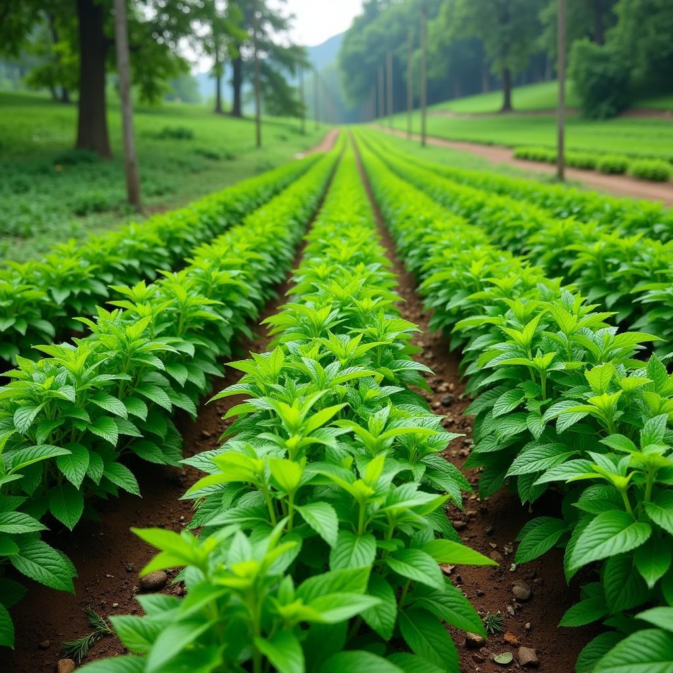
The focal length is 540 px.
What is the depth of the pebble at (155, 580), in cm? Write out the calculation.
Endpoints: (139, 581), (167, 581)
True size: about 16.3 cm
Size in pixels = 167 - 139 = 28 px
Depth = focal length * true size / size in pixels = 540 * 16.3 / 28 = 314.4 cm
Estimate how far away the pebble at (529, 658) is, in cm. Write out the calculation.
Endpoints: (517, 658), (538, 658)
True size: about 9.8 cm
Size in pixels = 538 - 517 = 21 px
Depth = focal length * true size / size in pixels = 540 * 9.8 / 21 = 252.0 cm
